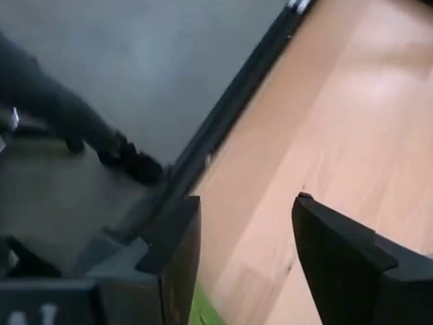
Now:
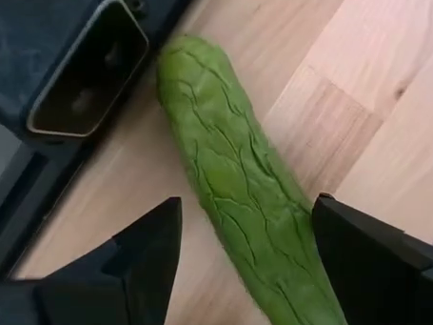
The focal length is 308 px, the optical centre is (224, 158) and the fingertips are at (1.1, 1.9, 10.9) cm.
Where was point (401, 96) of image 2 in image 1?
[290, 271]
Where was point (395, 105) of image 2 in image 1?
[287, 276]
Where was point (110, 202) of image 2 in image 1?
out of view
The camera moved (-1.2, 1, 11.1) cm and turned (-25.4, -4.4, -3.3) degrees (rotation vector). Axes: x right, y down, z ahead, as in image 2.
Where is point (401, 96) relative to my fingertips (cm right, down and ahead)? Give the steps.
Same point in image 1: (290, 271)
Lens distortion: small
With the camera's turn undone = (290, 271) rotated by (25.4, 4.4, 3.3) degrees = (308, 135)
Shift in x = 308 - 401 = -93 px
Pixels from centre = 308 - 224 = 84 px
Depth = (focal length * move right - pixels from centre * move ahead) / shift = (308 * (-1.2) - 84 * 11.1) / (-93) = (-369.6 - 932.4) / (-93) = -1302 / (-93) = 14.0 cm
Right of the camera = (x - centre x) * depth / focal length = (401 - 224) * 14.0 / 308 = 8.0 cm
Down from the camera = (y - centre y) * depth / focal length = (96 - 158) * 14.0 / 308 = -2.8 cm
From the fingertips = (right, down, depth) - fingertips = (8.0, -2.8, 14.0) - (1.1, 1.9, 10.9) = (6.9, -4.7, 3.1) cm
Would closing now pinch that exact spot? no
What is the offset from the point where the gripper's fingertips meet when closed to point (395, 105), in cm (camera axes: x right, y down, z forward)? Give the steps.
Same point in image 1: (287, 276)
Lens distortion: small
With the camera's turn undone = (287, 276) rotated by (25.4, 4.4, 3.3) degrees = (305, 139)
Shift in x = 305 - 395 = -90 px
Pixels from centre = 305 - 224 = 81 px
Depth = (focal length * move right - pixels from centre * move ahead) / shift = (308 * (-1.2) - 81 * 11.1) / (-90) = (-369.6 - 899.1) / (-90) = -1268.7 / (-90) = 14.1 cm
Right of the camera = (x - centre x) * depth / focal length = (395 - 224) * 14.1 / 308 = 7.8 cm
Down from the camera = (y - centre y) * depth / focal length = (105 - 158) * 14.1 / 308 = -2.4 cm
From the fingertips = (right, down, depth) - fingertips = (7.8, -2.4, 14.1) - (1.1, 1.9, 10.9) = (6.7, -4.3, 3.2) cm
Would closing now pinch that exact spot? no
